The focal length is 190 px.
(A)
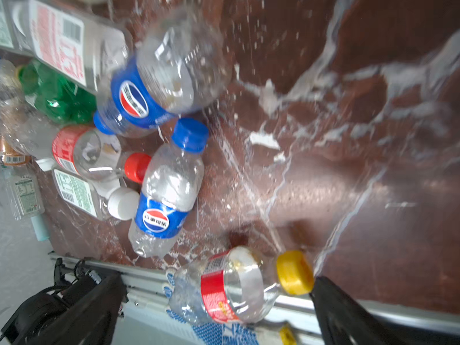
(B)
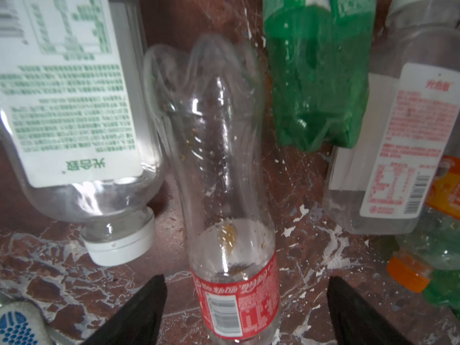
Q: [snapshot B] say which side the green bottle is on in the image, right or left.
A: right
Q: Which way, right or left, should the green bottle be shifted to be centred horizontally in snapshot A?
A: right
